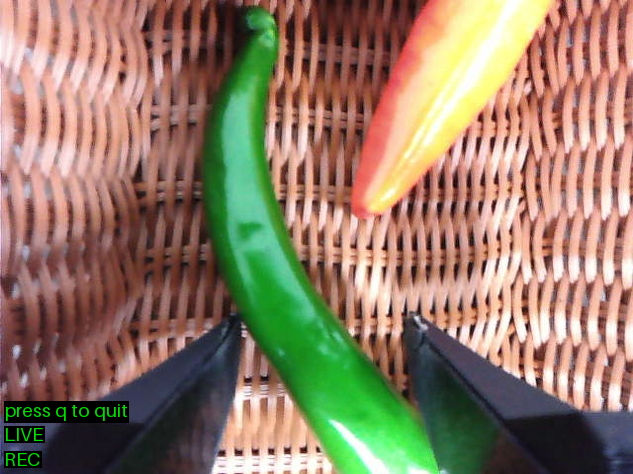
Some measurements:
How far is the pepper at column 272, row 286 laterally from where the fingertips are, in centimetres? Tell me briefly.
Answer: From here, 1.3 centimetres to the left.
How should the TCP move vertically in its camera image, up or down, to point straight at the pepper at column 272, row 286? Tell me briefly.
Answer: Up from the camera's view.
